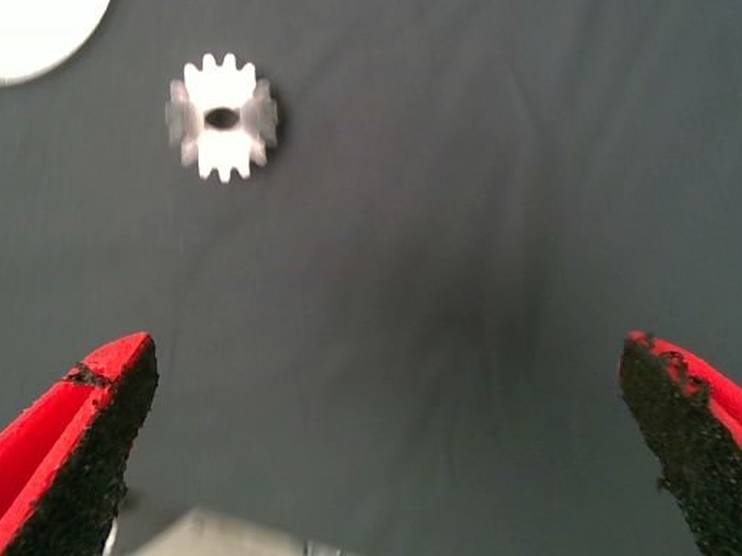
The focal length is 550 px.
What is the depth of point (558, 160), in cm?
29.4
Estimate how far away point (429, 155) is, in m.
0.290
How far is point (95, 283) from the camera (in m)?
0.294
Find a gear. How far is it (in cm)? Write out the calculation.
Position in the image: (223, 117)
Edges: (166, 117), (276, 117)
Span in the image = 276 − 166 = 110 px
Real span ≈ 5.2 cm
Distance from the camera = focal length × real span ÷ span in the image = 550 × 5.2 ÷ 110 = 26.0 cm
